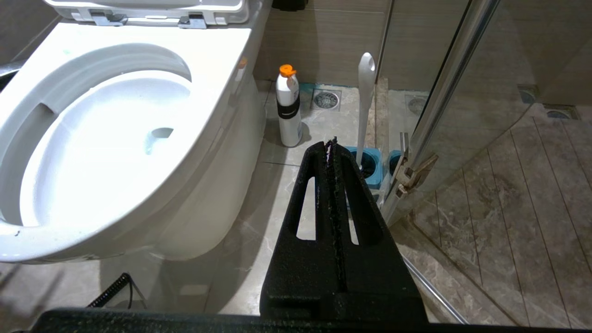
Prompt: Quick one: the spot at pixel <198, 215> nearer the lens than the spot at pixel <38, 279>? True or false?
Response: true

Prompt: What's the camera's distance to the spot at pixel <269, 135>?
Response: roughly 95 centimetres

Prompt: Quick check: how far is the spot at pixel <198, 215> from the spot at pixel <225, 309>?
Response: roughly 24 centimetres

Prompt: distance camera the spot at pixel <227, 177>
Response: roughly 72 centimetres

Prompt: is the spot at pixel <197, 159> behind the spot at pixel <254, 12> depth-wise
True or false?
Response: false

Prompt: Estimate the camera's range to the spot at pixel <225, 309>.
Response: roughly 70 centimetres

